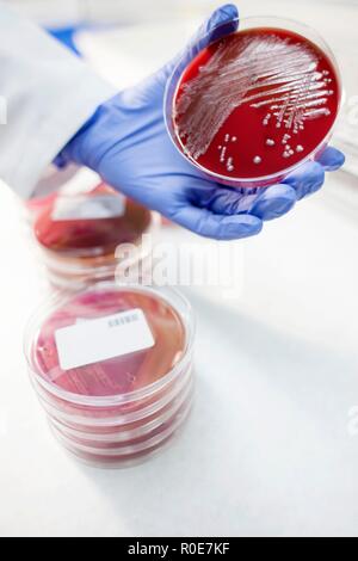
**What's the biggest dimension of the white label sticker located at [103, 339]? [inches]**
1.9 inches.

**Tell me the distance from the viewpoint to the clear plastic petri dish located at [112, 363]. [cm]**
37.9 centimetres.

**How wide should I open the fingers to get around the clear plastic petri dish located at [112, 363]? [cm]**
8.9 centimetres.

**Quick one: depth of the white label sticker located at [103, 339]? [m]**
0.389 metres.

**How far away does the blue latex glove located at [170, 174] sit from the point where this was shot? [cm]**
43.4 centimetres.

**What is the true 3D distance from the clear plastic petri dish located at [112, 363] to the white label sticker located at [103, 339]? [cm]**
1.6 centimetres.

